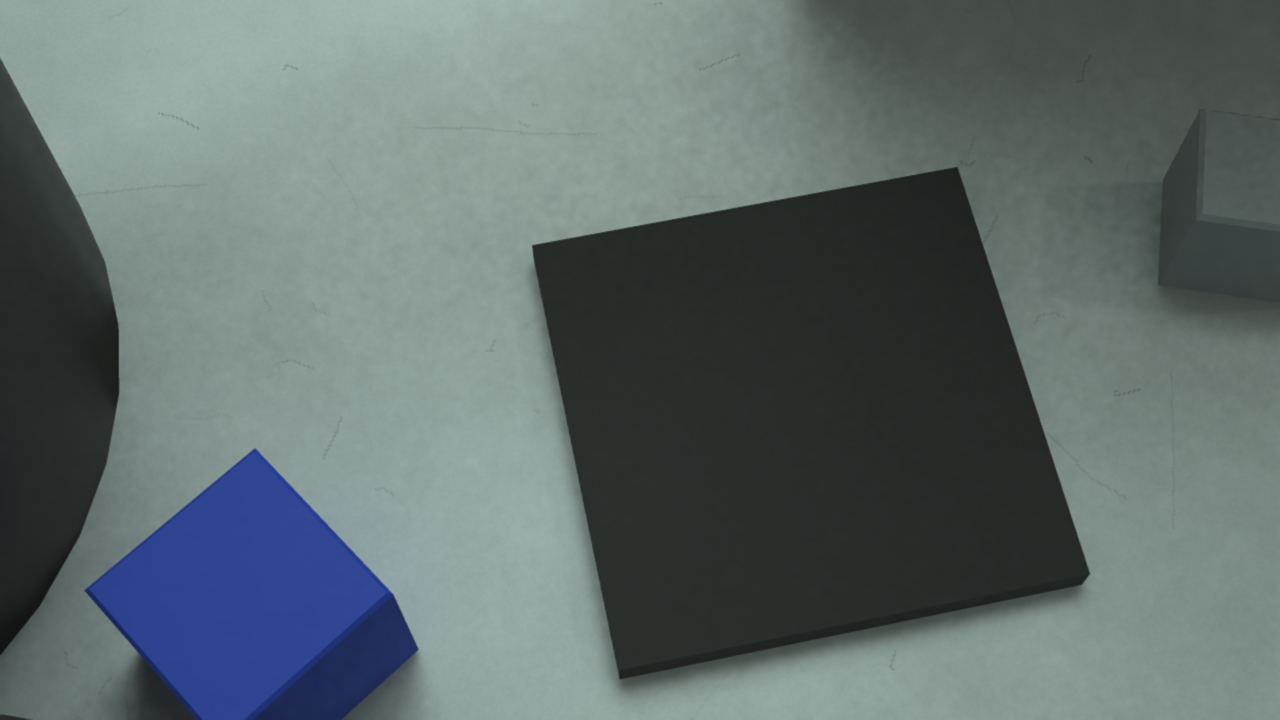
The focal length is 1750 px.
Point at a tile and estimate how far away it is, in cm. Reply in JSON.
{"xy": [800, 422], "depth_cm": 37.6}
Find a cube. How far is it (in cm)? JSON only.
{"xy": [256, 605], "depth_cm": 32.6}
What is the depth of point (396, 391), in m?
0.388
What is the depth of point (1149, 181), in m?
0.410
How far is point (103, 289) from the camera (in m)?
0.387
